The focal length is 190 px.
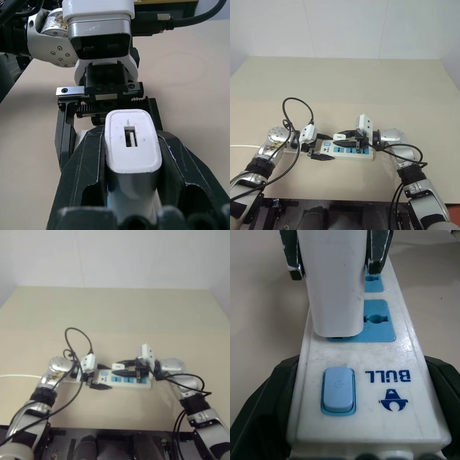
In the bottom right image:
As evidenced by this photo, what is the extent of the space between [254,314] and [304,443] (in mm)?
137

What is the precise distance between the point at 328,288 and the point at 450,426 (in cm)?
6.6

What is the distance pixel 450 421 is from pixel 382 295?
76 millimetres

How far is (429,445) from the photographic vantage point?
65 mm

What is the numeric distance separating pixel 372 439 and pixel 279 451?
0.033 m

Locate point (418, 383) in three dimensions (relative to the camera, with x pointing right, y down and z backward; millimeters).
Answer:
(29, 15, -76)

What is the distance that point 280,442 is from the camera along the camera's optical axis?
6.4 cm

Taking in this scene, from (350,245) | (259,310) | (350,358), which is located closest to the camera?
(350,245)

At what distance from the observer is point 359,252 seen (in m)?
0.064

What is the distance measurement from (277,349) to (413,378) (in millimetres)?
100

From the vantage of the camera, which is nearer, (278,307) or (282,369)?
(282,369)

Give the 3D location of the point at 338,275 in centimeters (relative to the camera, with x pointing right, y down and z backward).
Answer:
(-0.2, -2.5, -6.7)

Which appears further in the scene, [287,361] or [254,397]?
[287,361]

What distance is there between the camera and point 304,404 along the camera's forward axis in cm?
7.0

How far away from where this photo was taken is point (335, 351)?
0.282 ft

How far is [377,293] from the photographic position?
0.379 feet

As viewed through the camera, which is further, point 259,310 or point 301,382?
point 259,310

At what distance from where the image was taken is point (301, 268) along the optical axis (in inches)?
2.65

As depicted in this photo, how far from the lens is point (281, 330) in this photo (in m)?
0.152

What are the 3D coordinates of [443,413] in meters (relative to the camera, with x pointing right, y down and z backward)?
(0.037, 0.025, -0.070)

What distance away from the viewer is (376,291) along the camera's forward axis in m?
0.117

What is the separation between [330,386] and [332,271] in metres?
0.042

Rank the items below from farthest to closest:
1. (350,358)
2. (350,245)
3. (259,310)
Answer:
(259,310)
(350,358)
(350,245)
